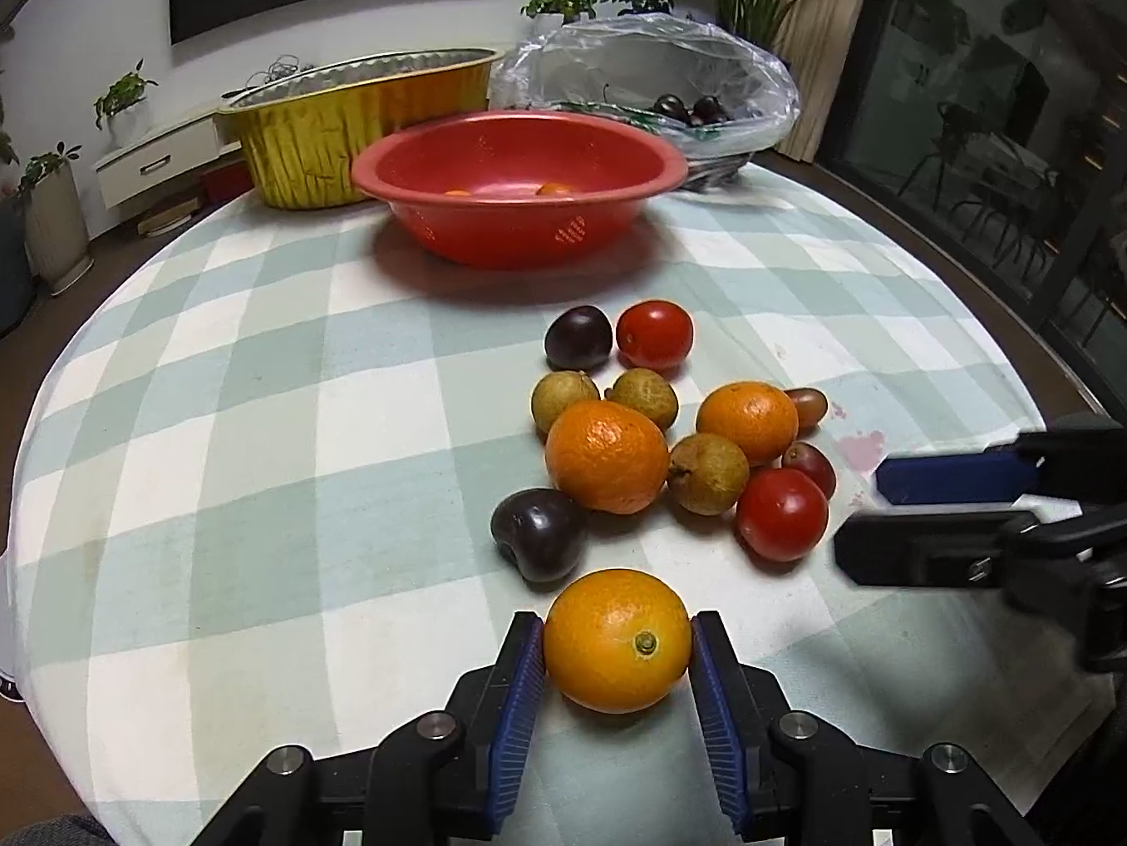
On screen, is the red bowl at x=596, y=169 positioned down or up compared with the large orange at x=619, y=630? up
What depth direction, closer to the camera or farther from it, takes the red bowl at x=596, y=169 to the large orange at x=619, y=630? closer
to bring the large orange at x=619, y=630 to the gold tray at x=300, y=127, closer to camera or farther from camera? farther
